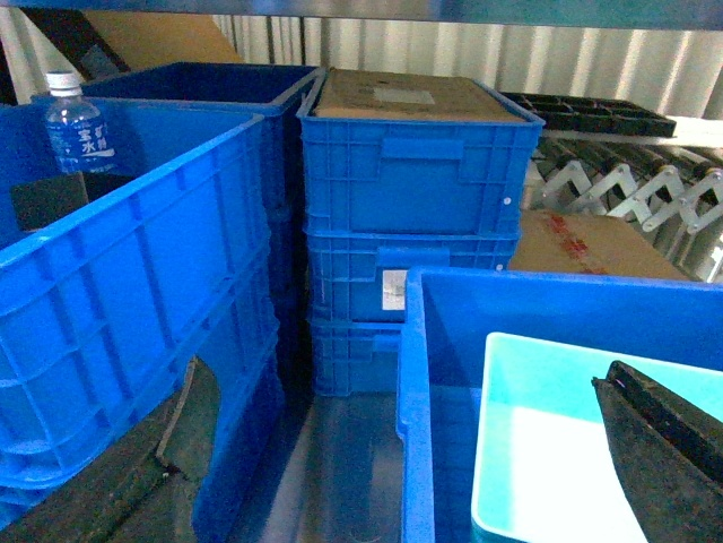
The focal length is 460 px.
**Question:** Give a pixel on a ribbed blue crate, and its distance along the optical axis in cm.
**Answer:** (137, 307), 36 centimeters

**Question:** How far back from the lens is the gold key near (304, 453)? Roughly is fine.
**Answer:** No gold key visible.

